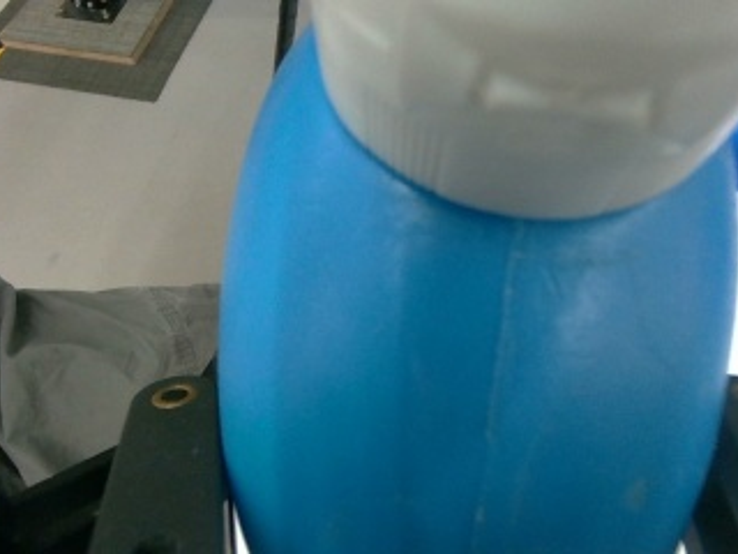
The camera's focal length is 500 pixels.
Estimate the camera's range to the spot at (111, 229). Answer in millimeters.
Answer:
1102 mm
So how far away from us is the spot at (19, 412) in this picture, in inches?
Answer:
14.9 in
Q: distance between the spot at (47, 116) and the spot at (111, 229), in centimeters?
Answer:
40.5 cm
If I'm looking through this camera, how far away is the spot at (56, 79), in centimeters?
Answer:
130.3 cm
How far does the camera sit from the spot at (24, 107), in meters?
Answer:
1.271 m
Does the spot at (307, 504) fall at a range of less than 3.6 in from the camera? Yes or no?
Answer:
yes
